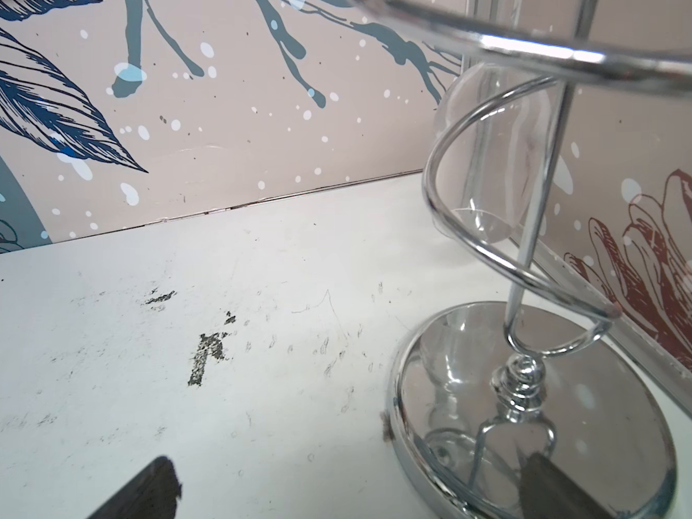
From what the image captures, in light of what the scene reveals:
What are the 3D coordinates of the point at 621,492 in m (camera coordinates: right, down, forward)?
(0.127, 0.100, 0.156)

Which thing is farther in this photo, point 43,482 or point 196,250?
point 196,250

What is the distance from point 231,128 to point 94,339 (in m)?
0.271

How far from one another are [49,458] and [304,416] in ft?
0.517

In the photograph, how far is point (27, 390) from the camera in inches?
9.97

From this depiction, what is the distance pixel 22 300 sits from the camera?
33.6 cm

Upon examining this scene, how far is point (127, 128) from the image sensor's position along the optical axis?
1.373ft

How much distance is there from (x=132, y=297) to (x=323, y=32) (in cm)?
33.4

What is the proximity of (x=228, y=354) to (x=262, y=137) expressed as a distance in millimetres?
286

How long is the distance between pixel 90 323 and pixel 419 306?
283 millimetres

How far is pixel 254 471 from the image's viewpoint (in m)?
0.195

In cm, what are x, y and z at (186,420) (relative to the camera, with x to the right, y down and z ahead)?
(-10.3, 9.7, 22.3)

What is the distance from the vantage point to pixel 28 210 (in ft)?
1.429

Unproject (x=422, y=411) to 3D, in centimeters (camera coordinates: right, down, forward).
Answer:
(4.4, 8.3, 20.0)

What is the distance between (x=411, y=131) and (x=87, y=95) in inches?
15.25

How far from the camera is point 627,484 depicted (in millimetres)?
158

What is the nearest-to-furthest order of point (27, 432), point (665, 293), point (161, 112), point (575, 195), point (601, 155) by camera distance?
point (27, 432)
point (665, 293)
point (601, 155)
point (575, 195)
point (161, 112)

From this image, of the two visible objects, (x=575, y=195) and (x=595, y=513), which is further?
(x=575, y=195)

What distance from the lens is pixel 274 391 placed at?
233 mm

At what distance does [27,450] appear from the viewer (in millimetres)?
217

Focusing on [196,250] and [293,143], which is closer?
[196,250]

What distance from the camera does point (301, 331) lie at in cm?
27.4

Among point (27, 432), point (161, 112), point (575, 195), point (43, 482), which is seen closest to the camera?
point (43, 482)
